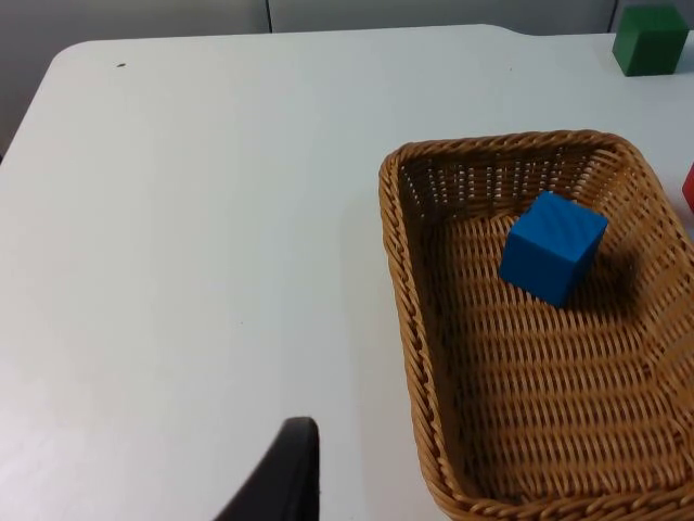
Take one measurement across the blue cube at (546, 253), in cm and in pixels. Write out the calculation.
Physical size ≈ 6.9 cm
Endpoints: (528, 291), (572, 202)
Size in pixels = √((572 - 528)² + (291 - 202)²) = 99 px
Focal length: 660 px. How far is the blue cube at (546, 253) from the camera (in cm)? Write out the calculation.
Distance from the camera = focal length × physical size / size in pixels = 660 × 6.9 / 99 = 46.0 cm
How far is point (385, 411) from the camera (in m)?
0.440
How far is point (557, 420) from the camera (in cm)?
42.2
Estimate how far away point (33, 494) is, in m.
0.414
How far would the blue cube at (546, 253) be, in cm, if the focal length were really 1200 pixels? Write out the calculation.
Distance from the camera = focal length × physical size / size in pixels = 1200 × 6.9 / 99 = 83.6 cm
